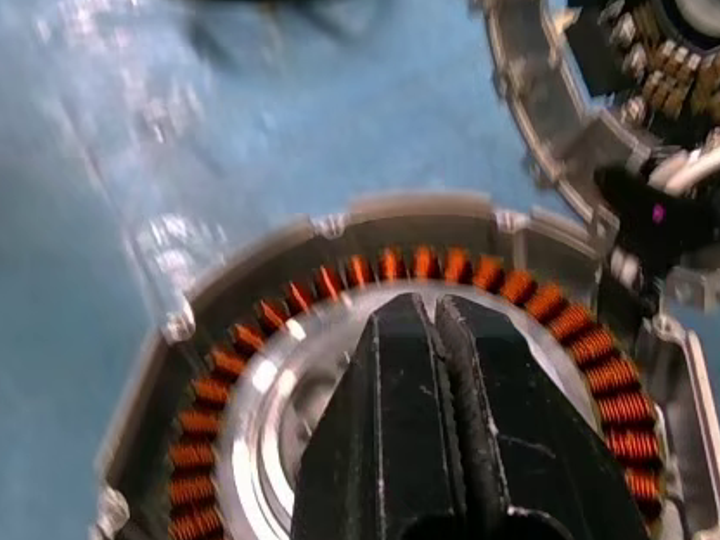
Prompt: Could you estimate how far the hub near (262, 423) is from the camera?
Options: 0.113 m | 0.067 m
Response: 0.113 m

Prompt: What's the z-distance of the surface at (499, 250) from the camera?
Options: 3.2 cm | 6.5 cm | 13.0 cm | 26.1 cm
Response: 13.0 cm

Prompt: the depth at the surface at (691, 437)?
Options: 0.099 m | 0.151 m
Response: 0.099 m

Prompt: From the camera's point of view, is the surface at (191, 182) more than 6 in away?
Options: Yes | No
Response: Yes

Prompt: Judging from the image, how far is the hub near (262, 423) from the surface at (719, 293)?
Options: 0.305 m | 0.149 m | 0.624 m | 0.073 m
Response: 0.073 m

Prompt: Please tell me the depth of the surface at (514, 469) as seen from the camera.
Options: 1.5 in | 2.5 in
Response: 2.5 in

